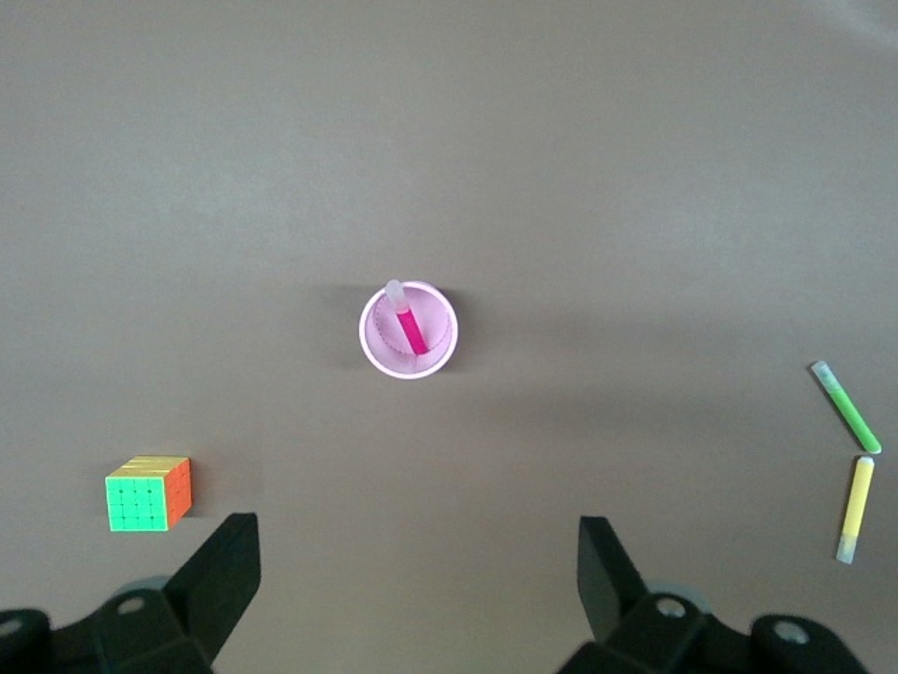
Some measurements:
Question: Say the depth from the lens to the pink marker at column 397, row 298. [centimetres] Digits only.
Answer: 49

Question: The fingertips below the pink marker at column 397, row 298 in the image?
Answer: yes

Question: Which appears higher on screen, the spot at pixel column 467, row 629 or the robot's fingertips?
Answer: the robot's fingertips

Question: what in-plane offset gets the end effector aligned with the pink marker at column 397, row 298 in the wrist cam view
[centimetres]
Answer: left: 4 / up: 7

